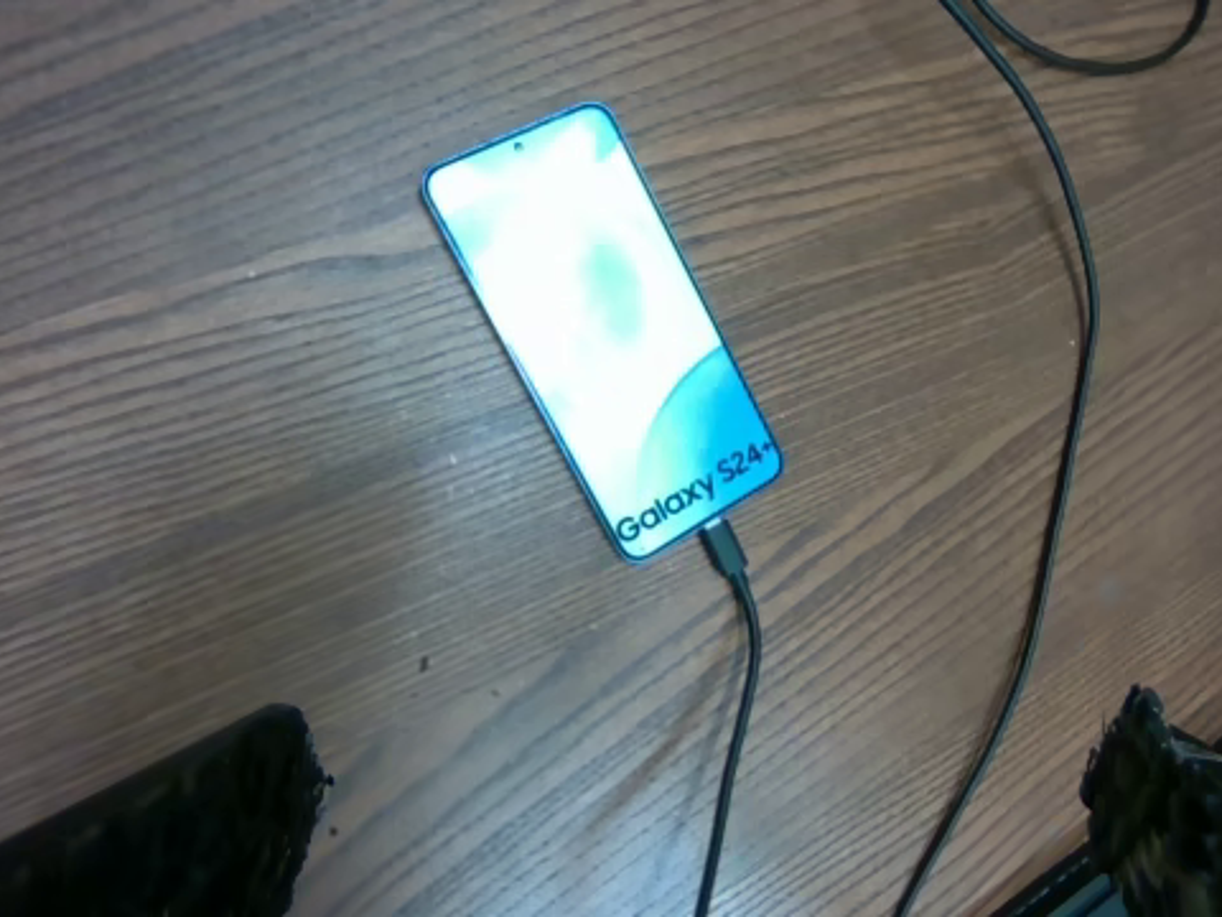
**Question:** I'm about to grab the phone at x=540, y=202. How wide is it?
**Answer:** 0.072 meters.

